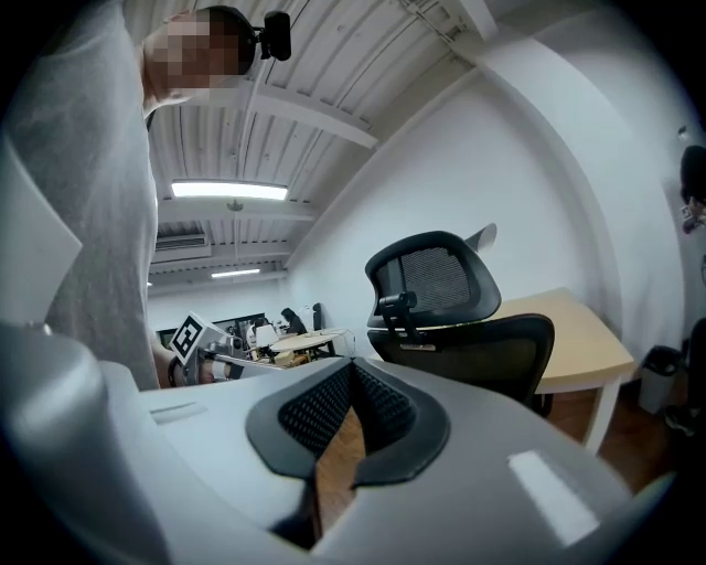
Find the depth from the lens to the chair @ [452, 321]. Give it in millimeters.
266
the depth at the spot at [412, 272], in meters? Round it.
0.33
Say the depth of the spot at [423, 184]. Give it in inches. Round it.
54
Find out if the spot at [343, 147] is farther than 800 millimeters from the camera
Yep
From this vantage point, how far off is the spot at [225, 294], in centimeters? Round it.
408
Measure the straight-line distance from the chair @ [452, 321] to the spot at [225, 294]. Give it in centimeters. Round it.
544
